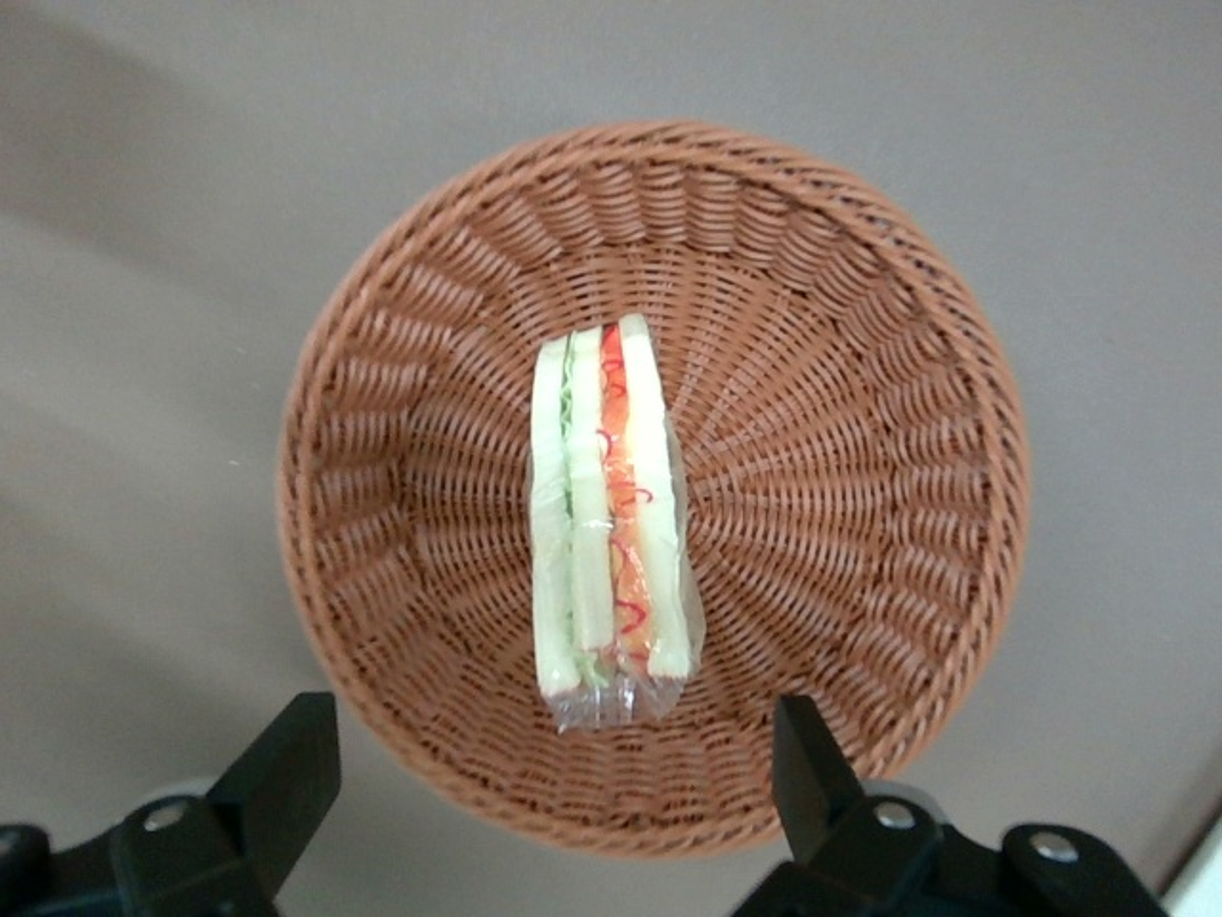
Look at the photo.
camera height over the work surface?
The lens's height over the work surface is 33.8 cm.
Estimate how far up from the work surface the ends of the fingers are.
The fingertips are 18.4 cm off the work surface.
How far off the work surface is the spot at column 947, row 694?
The spot at column 947, row 694 is 5.8 cm above the work surface.
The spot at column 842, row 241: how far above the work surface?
The spot at column 842, row 241 is 4.9 cm above the work surface.
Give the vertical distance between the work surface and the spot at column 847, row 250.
The spot at column 847, row 250 is 4.7 cm above the work surface.
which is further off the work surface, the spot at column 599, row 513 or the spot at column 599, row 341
Of the spot at column 599, row 513 and the spot at column 599, row 341, the spot at column 599, row 513 is higher.
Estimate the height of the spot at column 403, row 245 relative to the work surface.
Measured up from the work surface, the spot at column 403, row 245 is at 5.6 cm.
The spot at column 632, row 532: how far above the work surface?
Measured up from the work surface, the spot at column 632, row 532 is at 10.4 cm.
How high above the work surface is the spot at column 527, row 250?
The spot at column 527, row 250 is 2.3 cm above the work surface.
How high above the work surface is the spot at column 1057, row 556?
Relative to the work surface, the height of the spot at column 1057, row 556 is 0.0 cm.
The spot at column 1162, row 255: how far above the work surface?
Relative to the work surface, the height of the spot at column 1162, row 255 is 0.0 cm.
